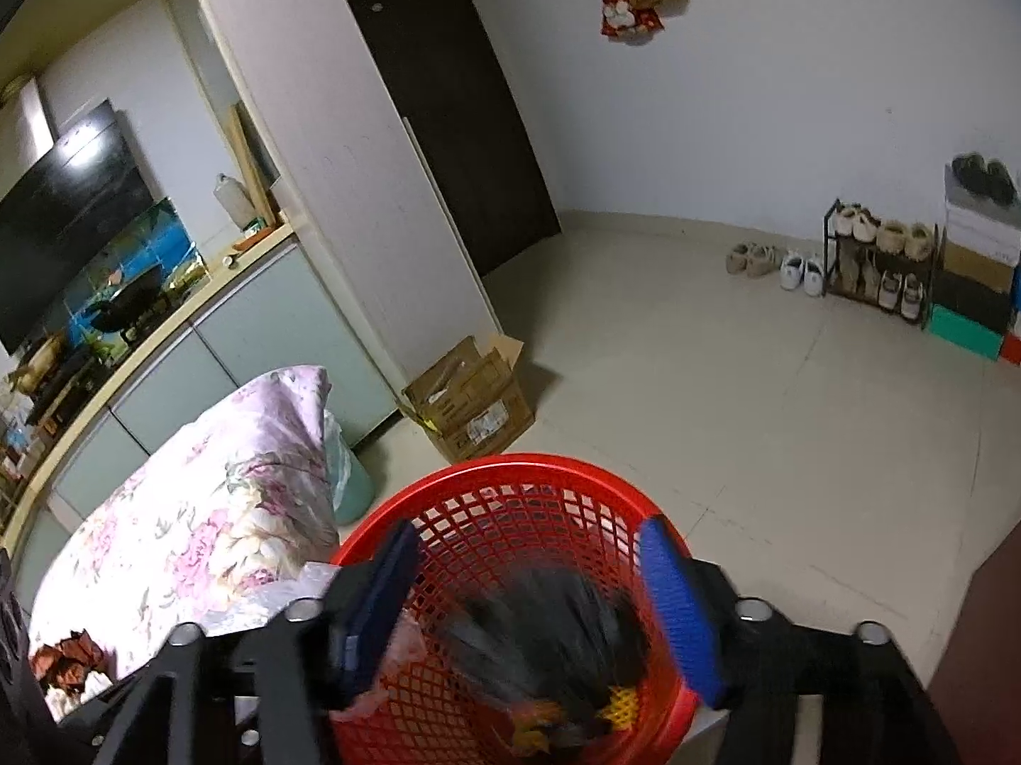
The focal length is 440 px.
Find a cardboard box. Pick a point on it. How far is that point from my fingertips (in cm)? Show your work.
Where the fingertips would meet: pixel (533, 538), depth ≈ 12.9 cm
Cardboard box: pixel (468, 402), depth ≈ 108.8 cm
Forward = object depth - fingertip depth = 108.8 - 12.9 = 95.9 cm
Right of the fingertips ≈ -15.4 cm
Down from the fingertips ≈ -7.5 cm
Distance = √(forward² + right² + down²) = √(95.9² + (-15.4)² + (-7.5)²) = 97.4 cm
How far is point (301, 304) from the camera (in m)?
1.11
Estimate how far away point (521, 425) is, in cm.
122.4
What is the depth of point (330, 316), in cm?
118.2
